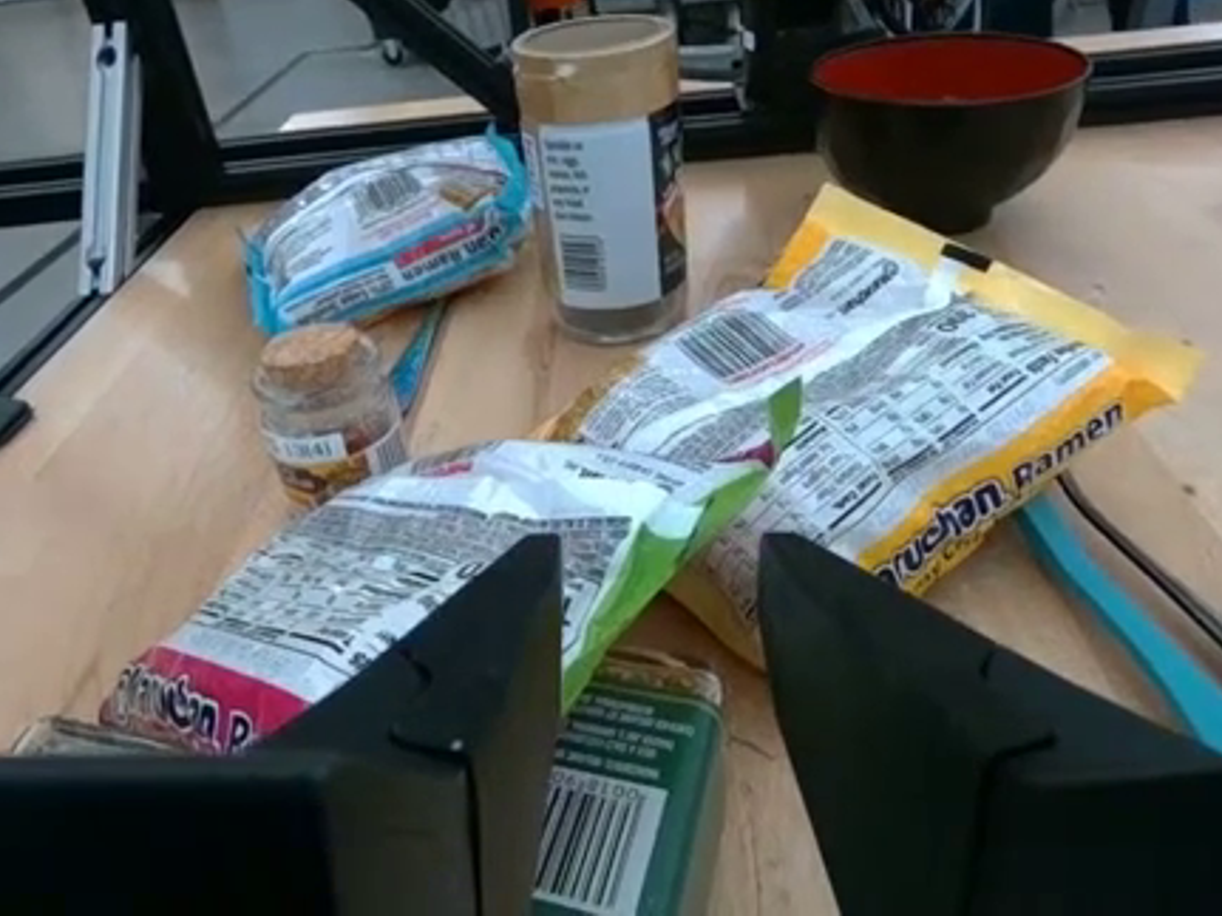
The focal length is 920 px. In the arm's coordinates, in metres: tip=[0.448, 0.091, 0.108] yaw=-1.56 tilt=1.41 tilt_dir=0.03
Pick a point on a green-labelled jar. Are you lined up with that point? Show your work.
Green-labelled jar: pixel (622, 789)
Going straight down, the gripper lands at: (695, 889)
Offset right in the picture ~ -0.011 m
Offset up in the picture ~ 0.016 m
Picture right, in the arm's axes = (cos(yaw), sin(yaw)) = (cos(-1.56), sin(-1.56)) = (0.011, -1.000)
Picture up, in the arm's axes = (-sin(yaw), cos(yaw)) = (1.000, 0.011)
Move = offset right * picture right + offset up * picture up = -0.011 * (0.011, -1.000) + 0.016 * (1.000, 0.011) = (0.016, 0.011) m
Goal = tip + move = (0.448, 0.091) + (0.016, 0.011) = (0.464, 0.102) m
Distance to move = sqrt(0.016**2 + 0.011**2) = 0.019 m
Lined up (within 0.02 m)? 0.019 < 0.02, so yes
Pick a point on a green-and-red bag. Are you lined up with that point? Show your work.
Green-and-red bag: pixel (426, 577)
Going straight down, the gripper lands at: (695, 889)
Offset right in the picture ~ -0.043 m
Offset up in the picture ~ 0.046 m
Picture right, in the arm's axes = (cos(yaw), sin(yaw)) = (cos(-1.56), sin(-1.56)) = (0.011, -1.000)
Picture up, in the arm's axes = (-sin(yaw), cos(yaw)) = (1.000, 0.011)
Move = offset right * picture right + offset up * picture up = -0.043 * (0.011, -1.000) + 0.046 * (1.000, 0.011) = (0.046, 0.044) m
Goal = tip + move = (0.448, 0.091) + (0.046, 0.044) = (0.494, 0.135) m
Distance to move = sqrt(0.046**2 + 0.044**2) = 0.064 m
Lined up (within 0.02 m)? 0.064 >= 0.02, so no
